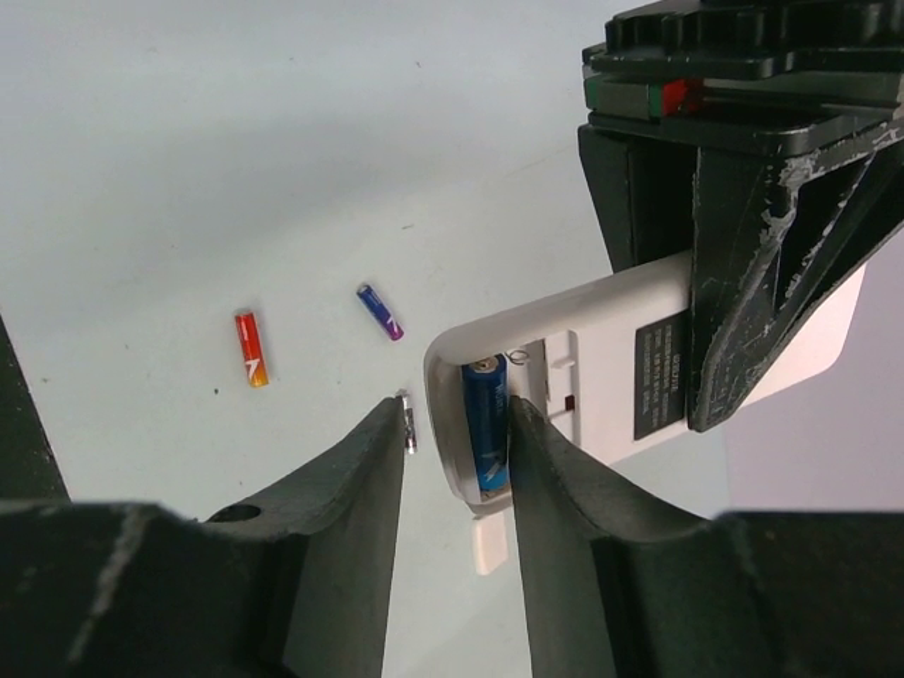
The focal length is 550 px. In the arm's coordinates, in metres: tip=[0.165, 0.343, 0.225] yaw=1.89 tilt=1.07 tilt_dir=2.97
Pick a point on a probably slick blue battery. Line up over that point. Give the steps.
Probably slick blue battery: at (485, 384)
Where the gripper would land: (217, 375)
Error right in the picture ≈ -0.011 m (measured in the arm's xy plane; from this camera angle, the point appears right of the landing spot)
Error up in the picture ≈ 0.007 m
Picture right, in the arm's axes = (cos(yaw), sin(yaw)) = (cos(1.89), sin(1.89)) = (-0.314, 0.949)
Picture up, in the arm's axes = (-sin(yaw), cos(yaw)) = (-0.949, -0.314)
Move = error right * picture right + error up * picture up = -0.011 * (-0.314, 0.949) + 0.007 * (-0.949, -0.314) = (-0.003, -0.013) m
Target = tip + move = (0.165, 0.343) + (-0.003, -0.013) = (0.162, 0.330) m
Distance to move = sqrt((-0.003)^2 + (-0.013)^2) = 0.013 m
Lined up before the move (within 0.02 m)? 0.013 < 0.02, so yes
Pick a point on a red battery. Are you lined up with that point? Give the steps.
Red battery: at (249, 339)
Where the gripper would land: (217, 375)
Error right in the picture ≈ 0.016 m
Error up in the picture ≈ 0.020 m
Picture right, in the arm's axes = (cos(yaw), sin(yaw)) = (cos(1.89), sin(1.89)) = (-0.314, 0.949)
Picture up, in the arm's axes = (-sin(yaw), cos(yaw)) = (-0.949, -0.314)
Move = error right * picture right + error up * picture up = 0.016 * (-0.314, 0.949) + 0.020 * (-0.949, -0.314) = (-0.024, 0.009) m
Target = tip + move = (0.165, 0.343) + (-0.024, 0.009) = (0.141, 0.352) m
Distance to move = sqrt((-0.024)^2 + 0.009^2) = 0.026 m
Lined up (within 0.02 m)? 0.026 >= 0.02, so no
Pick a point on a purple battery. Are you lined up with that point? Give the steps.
Purple battery: at (369, 297)
Where the gripper would land: (217, 375)
Error right in the picture ≈ 0.095 m
Error up in the picture ≈ 0.048 m
Picture right, in the arm's axes = (cos(yaw), sin(yaw)) = (cos(1.89), sin(1.89)) = (-0.314, 0.949)
Picture up, in the arm's axes = (-sin(yaw), cos(yaw)) = (-0.949, -0.314)
Move = error right * picture right + error up * picture up = 0.095 * (-0.314, 0.949) + 0.048 * (-0.949, -0.314) = (-0.075, 0.075) m
Target = tip + move = (0.165, 0.343) + (-0.075, 0.075) = (0.090, 0.418) m
Distance to move = sqrt((-0.075)^2 + 0.075^2) = 0.106 m
Lined up (within 0.02 m)? 0.106 >= 0.02, so no
